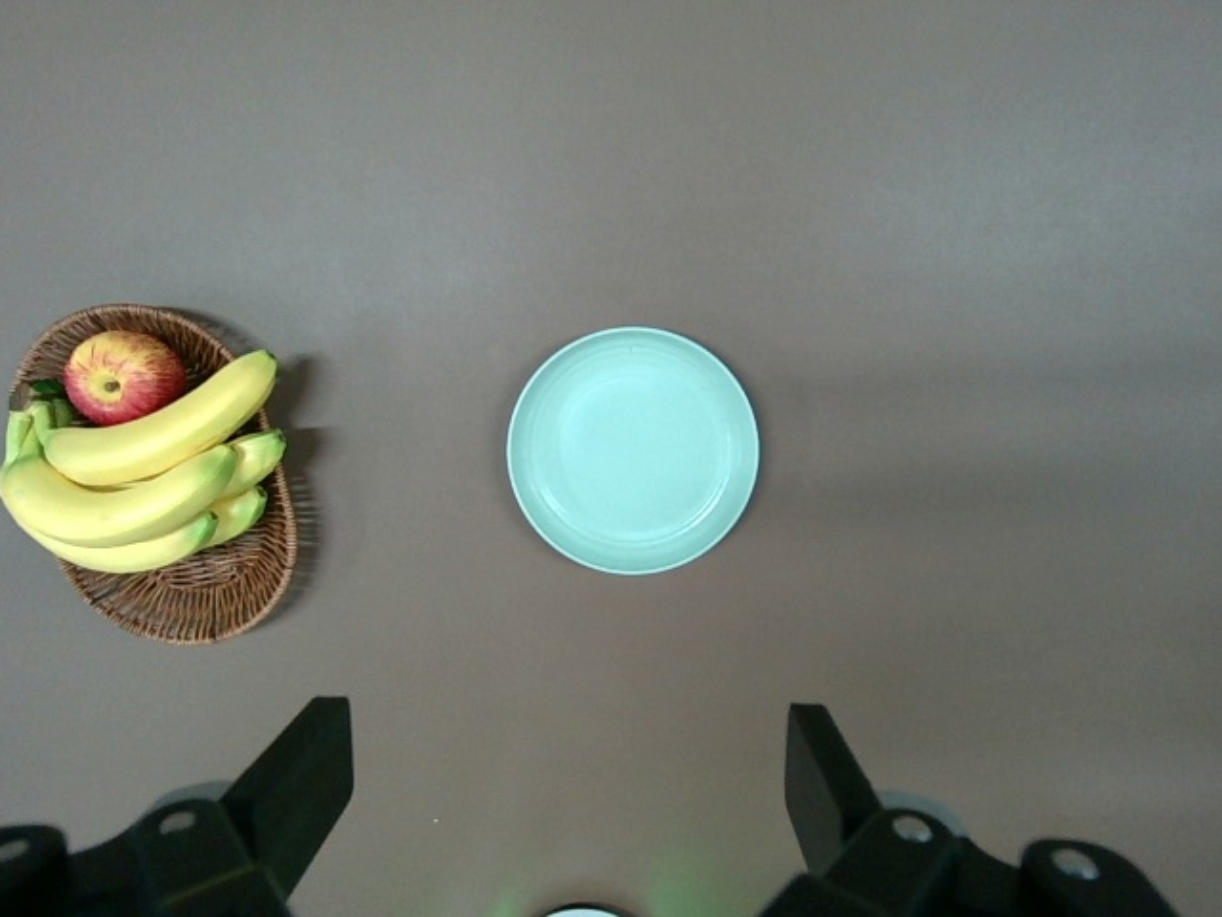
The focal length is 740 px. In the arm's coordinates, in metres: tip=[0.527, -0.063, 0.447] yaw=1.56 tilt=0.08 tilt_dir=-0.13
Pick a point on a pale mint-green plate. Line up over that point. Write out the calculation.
Pale mint-green plate: pixel (634, 438)
Where the gripper would land: (609, 451)
Gap right in the picture ≈ 0.021 m
Gap up in the picture ≈ 0.010 m
Picture right, in the arm's axes = (cos(yaw), sin(yaw)) = (cos(1.56), sin(1.56)) = (0.011, 1.000)
Picture up, in the arm's axes = (-sin(yaw), cos(yaw)) = (-1.000, 0.011)
Move = gap right × picture right + gap up × picture up = 0.021 × (0.011, 1.000) + 0.010 × (-1.000, 0.011) = (-0.010, 0.021) m
Target = tip + move = (0.527, -0.063) + (-0.010, 0.021) = (0.517, -0.042) m
Length of the move = √((-0.010)² + 0.021²) = 0.023 m
Lined up to begin with (within 0.02 m)? 0.023 ≥ 0.02, so no
